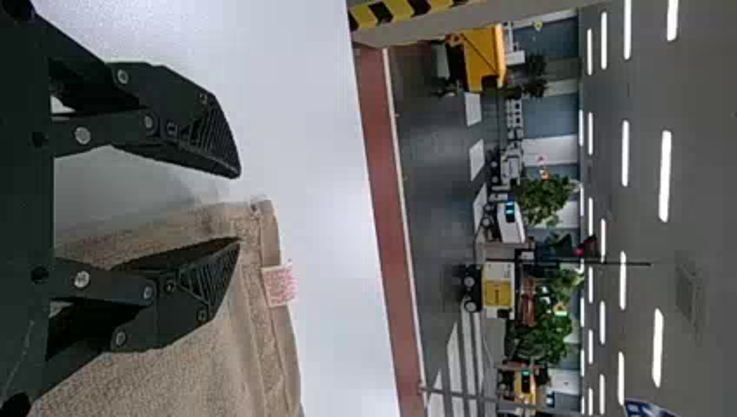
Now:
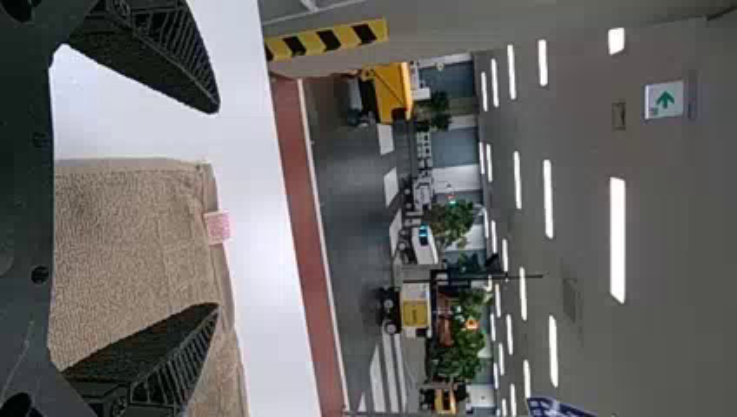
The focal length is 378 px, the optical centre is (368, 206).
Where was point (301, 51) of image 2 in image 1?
[387, 18]
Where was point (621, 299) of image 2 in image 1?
out of view
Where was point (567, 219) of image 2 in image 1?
[688, 201]
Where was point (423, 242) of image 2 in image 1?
[509, 219]
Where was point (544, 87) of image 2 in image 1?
[671, 42]
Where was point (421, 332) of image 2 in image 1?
[503, 314]
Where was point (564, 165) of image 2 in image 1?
[689, 137]
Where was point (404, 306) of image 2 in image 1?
[485, 285]
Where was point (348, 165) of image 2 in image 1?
[432, 138]
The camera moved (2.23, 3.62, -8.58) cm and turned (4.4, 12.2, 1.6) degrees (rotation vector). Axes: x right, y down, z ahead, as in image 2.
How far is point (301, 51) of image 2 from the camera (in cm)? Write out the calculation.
Match in image 1: (387, 18)
Lens distortion: small
With the camera's turn undone = (387, 18) rotated by (-4.4, -12.2, -1.6) degrees = (302, 51)
Shift in x = 302 - 301 = 1 px, too small to triangulate
Depth ≈ 199.4 cm
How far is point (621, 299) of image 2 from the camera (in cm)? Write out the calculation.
Match in image 1: out of view, so can't triangulate
Depth ≈ 370.4 cm
